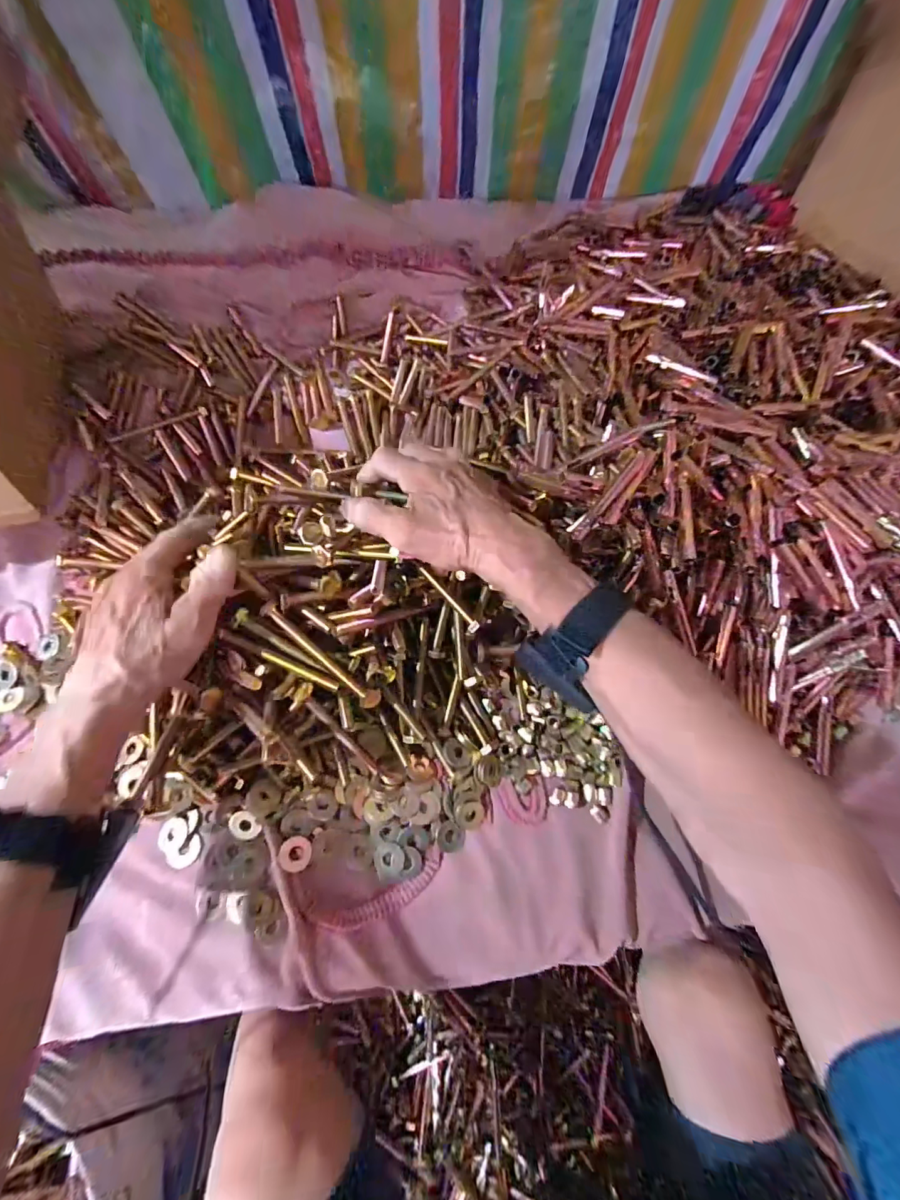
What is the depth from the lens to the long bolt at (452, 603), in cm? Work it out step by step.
Opposite edges: (423, 566), (477, 630)
True span across the line of sight: about 6.9 cm
Span in the image = sqrt((477 - 423)^2 + (630 - 566)^2) = 84 px
Focal length: about 450 px
Distance from the camera = focal length * true span / span in the image = 450 * 6.9 / 84 = 37.0 cm
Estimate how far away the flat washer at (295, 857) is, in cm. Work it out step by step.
Opposite edges: (295, 835), (295, 873)
True span across the line of sight: about 3.0 cm
Span in the image = 873 - 835 = 38 px
Distance from the camera = focal length * true span / span in the image = 450 * 3.0 / 38 = 35.5 cm
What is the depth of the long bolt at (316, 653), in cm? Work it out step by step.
Opposite edges: (264, 610), (378, 704)
True span across the line of sight: about 11.5 cm
Span in the image = sqrt((378 - 264)^2 + (704 - 610)^2) = 148 px
Distance from the camera = focal length * true span / span in the image = 450 * 11.5 / 148 = 35.0 cm
